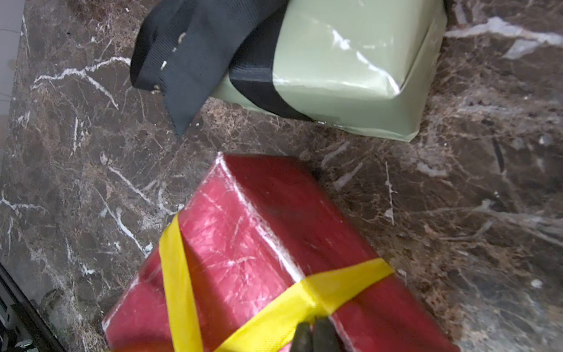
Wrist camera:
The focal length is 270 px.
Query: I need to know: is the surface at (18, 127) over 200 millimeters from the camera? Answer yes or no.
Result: yes
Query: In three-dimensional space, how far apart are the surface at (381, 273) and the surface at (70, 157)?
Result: Looks like 400 millimeters.
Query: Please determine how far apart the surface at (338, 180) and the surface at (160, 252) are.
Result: roughly 105 millimeters
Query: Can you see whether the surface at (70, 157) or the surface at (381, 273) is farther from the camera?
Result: The surface at (70, 157) is further.
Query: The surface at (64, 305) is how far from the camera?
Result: The surface at (64, 305) sits about 367 millimeters away.
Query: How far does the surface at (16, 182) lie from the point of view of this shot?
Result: Maybe 464 millimeters.
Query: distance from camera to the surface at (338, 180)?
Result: It's about 169 millimeters away.
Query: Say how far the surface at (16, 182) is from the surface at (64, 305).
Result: Roughly 217 millimeters in a straight line.
